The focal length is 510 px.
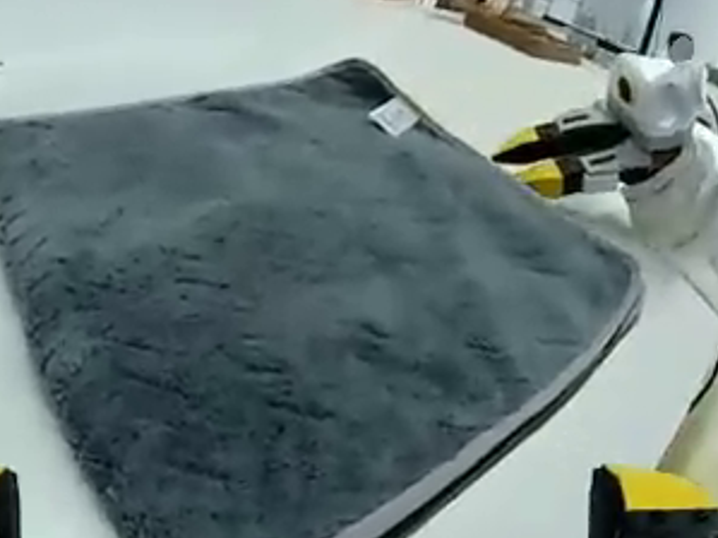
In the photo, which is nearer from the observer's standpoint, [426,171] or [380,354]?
[380,354]

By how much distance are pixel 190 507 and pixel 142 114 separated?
29.8cm

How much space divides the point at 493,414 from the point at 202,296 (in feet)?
0.443

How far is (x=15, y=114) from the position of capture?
32.6cm

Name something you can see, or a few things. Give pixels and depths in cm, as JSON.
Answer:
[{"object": "grey towel", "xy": [267, 277], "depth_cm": 23.6}]

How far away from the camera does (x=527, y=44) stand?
121.5 cm

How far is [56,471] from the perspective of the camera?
0.143 meters

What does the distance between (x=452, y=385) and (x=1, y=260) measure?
0.734 ft

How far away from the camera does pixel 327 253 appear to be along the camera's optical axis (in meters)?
0.264

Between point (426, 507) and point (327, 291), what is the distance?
11.1cm

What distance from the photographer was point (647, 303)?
0.340 metres

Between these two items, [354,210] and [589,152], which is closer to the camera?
[354,210]

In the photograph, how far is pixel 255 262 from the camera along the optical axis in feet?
0.795

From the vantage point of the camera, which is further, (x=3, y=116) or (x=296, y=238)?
(x=3, y=116)

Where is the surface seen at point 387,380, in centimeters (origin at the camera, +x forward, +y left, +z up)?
(20.5, -1.2, -4.6)

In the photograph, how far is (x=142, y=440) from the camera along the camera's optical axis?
0.150 m

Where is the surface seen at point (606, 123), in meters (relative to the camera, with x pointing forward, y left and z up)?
(0.414, -0.230, 0.129)

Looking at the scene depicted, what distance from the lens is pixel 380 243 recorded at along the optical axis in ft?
0.932
